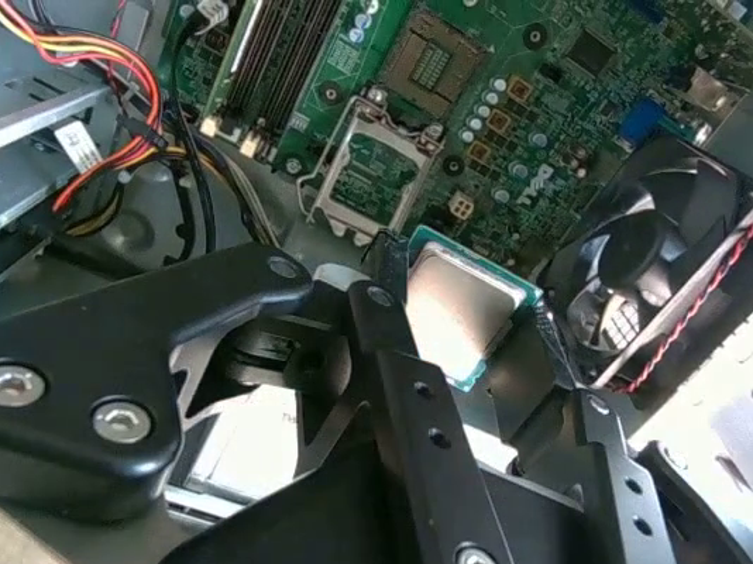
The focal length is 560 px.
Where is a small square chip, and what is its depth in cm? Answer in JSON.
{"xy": [591, 52], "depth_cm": 28.2}
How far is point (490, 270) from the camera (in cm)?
14.6
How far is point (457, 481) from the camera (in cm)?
7.5
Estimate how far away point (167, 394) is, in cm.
7.0
